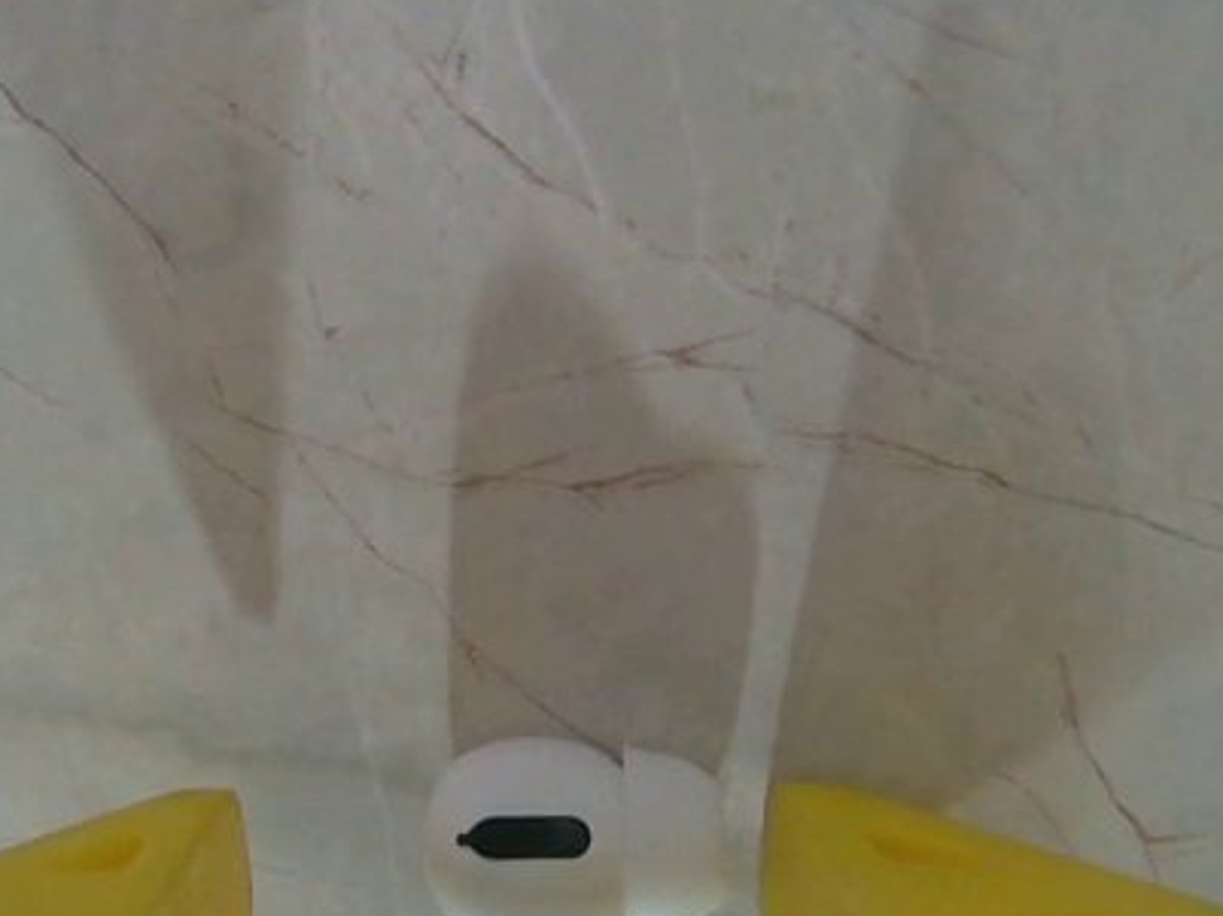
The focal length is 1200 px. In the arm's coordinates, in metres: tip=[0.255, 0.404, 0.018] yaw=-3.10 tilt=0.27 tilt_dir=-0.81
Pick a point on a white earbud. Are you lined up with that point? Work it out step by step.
White earbud: at (567, 850)
Where the gripper would land: (500, 850)
Gap right in the picture ≈ 0.006 m
Gap up in the picture ≈ 0.004 m
Picture right, in the arm's axes = (cos(yaw), sin(yaw)) = (cos(-3.10), sin(-3.10)) = (-0.999, -0.042)
Picture up, in the arm's axes = (-sin(yaw), cos(yaw)) = (0.042, -0.999)
Move = gap right × picture right + gap up × picture up = 0.006 × (-0.999, -0.042) + 0.004 × (0.042, -0.999) = (-0.006, -0.004) m
Target = tip + move = (0.255, 0.404) + (-0.006, -0.004) = (0.249, 0.400) m
Distance to move = √((-0.006)² + (-0.004)²) = 0.007 m
Lined up (within 0.02 m)? 0.007 < 0.02, so yes
